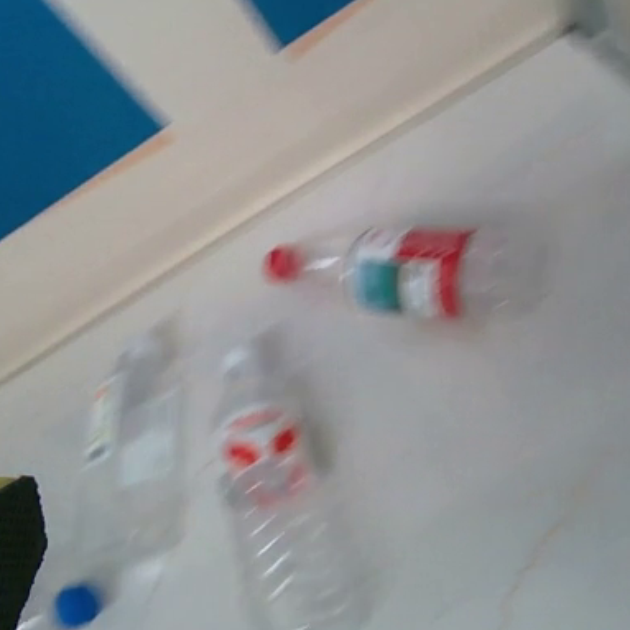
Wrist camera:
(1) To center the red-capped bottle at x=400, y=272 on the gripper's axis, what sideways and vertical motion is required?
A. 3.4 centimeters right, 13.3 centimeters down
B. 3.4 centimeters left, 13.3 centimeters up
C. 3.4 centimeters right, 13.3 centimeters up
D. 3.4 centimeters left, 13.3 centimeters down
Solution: A
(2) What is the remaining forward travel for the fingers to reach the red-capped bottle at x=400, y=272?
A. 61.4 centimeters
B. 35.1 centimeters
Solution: B
